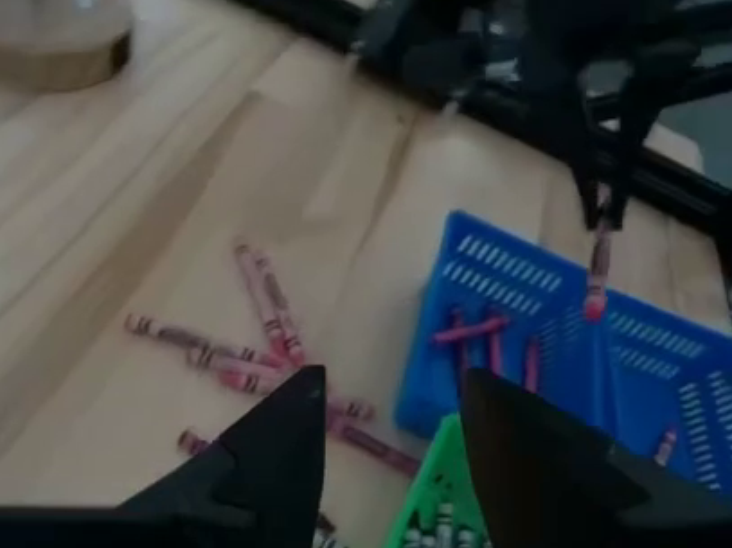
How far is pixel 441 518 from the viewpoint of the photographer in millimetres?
307

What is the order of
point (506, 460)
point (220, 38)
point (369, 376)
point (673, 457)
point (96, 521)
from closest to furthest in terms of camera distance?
1. point (96, 521)
2. point (506, 460)
3. point (369, 376)
4. point (673, 457)
5. point (220, 38)

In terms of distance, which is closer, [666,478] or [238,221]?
[666,478]

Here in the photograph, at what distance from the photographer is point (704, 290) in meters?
0.541

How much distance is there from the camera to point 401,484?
322 millimetres

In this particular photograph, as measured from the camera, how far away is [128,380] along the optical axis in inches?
12.03

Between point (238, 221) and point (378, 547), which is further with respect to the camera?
point (238, 221)

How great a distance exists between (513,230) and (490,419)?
1.403 ft

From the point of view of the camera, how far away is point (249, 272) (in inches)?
14.82

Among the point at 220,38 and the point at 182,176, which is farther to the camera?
the point at 220,38

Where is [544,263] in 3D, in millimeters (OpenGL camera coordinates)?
(122, 7, -404)

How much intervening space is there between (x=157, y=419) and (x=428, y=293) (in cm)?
17.1

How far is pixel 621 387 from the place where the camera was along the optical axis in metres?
0.422

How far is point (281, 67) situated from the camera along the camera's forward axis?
536 millimetres

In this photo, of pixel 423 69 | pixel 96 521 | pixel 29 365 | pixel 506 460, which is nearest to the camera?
pixel 96 521

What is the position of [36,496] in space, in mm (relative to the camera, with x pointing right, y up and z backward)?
(-151, -102, -256)

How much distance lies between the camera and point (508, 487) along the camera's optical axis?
84 millimetres

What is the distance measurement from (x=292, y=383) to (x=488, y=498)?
0.036 meters

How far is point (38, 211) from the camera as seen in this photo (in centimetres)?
35.2

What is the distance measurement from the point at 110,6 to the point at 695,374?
1.706ft

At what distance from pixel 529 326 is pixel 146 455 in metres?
0.274

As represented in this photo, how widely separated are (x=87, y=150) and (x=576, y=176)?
0.315 metres

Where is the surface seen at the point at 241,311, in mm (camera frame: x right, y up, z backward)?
(-77, -23, -357)
